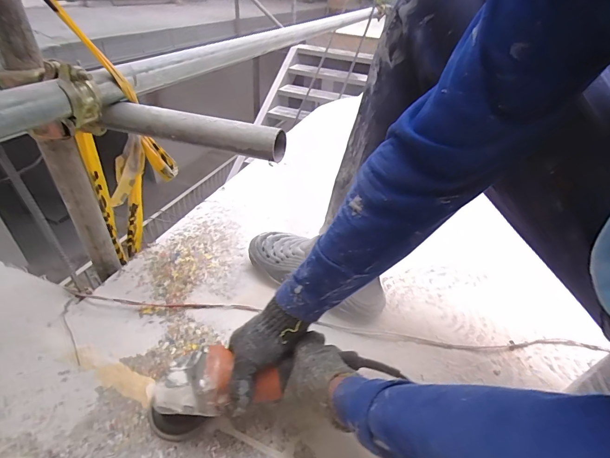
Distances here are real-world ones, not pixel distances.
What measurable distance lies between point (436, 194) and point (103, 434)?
517 millimetres

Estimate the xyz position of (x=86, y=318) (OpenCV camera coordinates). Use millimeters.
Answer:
(-383, 156, 574)

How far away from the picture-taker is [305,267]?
388mm

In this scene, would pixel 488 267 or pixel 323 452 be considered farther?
pixel 488 267

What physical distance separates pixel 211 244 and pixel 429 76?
560 mm

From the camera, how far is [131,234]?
0.740 meters

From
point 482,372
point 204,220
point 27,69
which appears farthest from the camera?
point 204,220

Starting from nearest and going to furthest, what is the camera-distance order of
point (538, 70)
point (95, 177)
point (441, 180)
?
1. point (538, 70)
2. point (441, 180)
3. point (95, 177)

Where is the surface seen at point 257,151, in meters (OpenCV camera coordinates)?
(-0.066, -0.108, 0.457)

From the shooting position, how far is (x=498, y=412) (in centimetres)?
22.7

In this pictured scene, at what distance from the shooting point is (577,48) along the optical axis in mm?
219

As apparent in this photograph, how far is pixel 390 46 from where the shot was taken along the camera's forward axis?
1.391 ft

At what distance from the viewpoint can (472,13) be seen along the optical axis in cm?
35.8

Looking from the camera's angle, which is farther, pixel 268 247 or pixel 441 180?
pixel 268 247

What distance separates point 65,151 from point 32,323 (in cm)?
29.9

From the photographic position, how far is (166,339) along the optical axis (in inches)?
21.80

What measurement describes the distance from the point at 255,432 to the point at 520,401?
35.6 cm

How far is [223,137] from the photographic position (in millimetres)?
467

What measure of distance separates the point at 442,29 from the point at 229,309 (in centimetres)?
53.5

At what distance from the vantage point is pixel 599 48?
0.723 ft

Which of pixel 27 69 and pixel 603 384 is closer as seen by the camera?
pixel 603 384

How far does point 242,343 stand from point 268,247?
0.277m

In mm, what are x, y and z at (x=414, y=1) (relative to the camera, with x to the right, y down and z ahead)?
(127, -265, 382)
